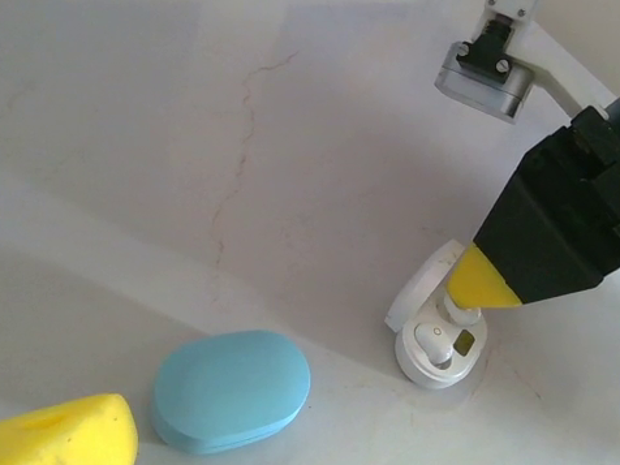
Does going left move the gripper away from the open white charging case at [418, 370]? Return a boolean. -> true
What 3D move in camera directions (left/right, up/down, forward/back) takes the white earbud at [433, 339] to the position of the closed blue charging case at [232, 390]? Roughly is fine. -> 8 cm left, 1 cm down, 6 cm back
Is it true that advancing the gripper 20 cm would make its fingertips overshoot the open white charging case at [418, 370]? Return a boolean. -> true
